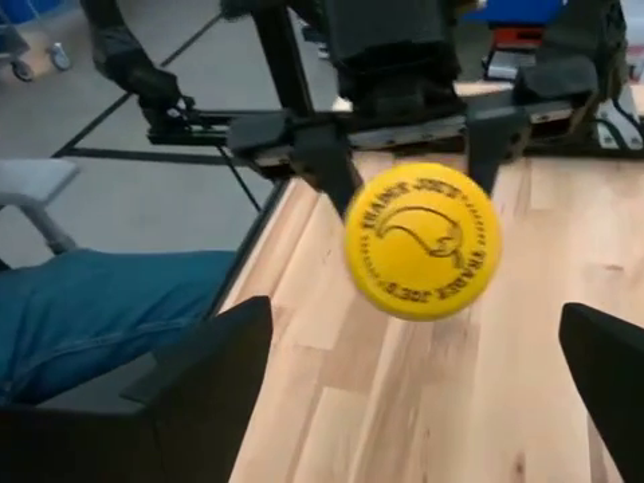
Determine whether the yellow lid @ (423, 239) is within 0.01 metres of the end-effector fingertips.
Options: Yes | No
No
